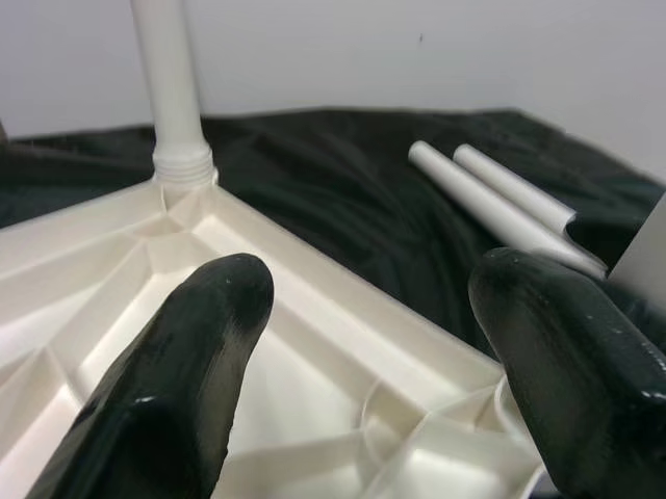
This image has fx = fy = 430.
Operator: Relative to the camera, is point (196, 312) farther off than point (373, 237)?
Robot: No.
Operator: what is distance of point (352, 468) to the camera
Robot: 22.7 cm.
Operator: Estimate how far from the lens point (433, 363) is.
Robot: 25.9 cm.
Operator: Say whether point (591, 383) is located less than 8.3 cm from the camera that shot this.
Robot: Yes.
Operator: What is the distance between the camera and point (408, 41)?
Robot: 55.8 cm.
